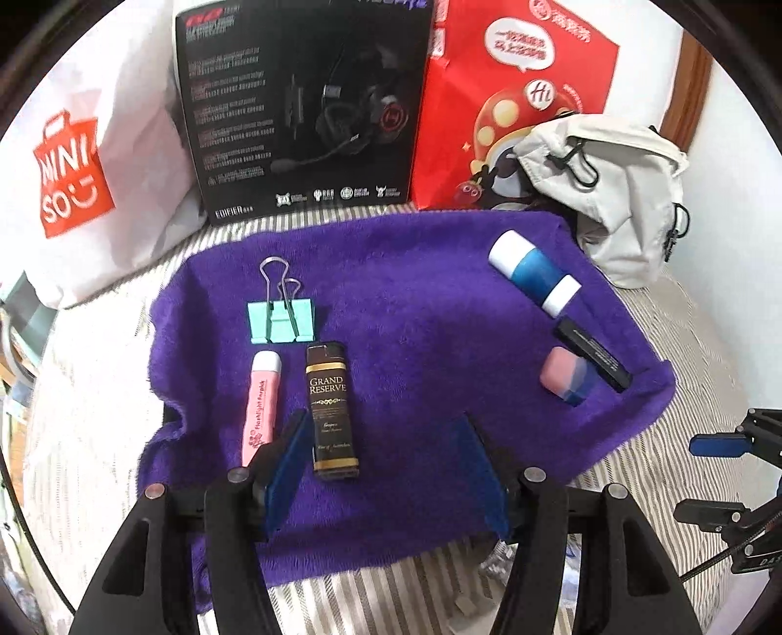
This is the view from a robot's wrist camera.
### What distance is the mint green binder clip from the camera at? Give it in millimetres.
Close to 179 mm.

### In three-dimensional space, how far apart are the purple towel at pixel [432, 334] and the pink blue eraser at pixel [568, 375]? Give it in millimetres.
Close to 96 mm.

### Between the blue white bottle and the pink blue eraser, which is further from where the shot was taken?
That would be the blue white bottle.

